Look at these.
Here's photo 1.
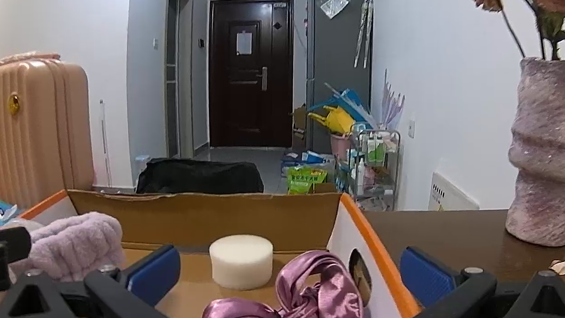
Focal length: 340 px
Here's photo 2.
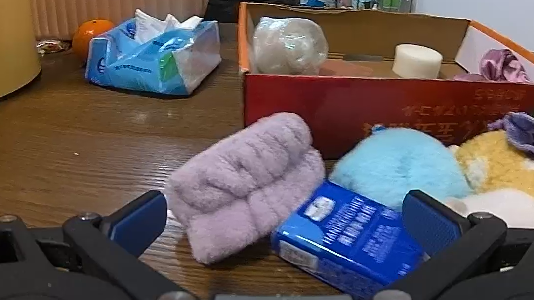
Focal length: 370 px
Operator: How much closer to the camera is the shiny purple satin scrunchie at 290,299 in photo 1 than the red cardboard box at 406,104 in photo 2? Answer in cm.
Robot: 5.2 cm.
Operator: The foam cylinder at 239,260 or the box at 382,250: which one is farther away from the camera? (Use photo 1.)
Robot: The foam cylinder.
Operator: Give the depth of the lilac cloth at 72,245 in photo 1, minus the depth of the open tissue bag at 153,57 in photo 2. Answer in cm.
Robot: -15.7 cm.
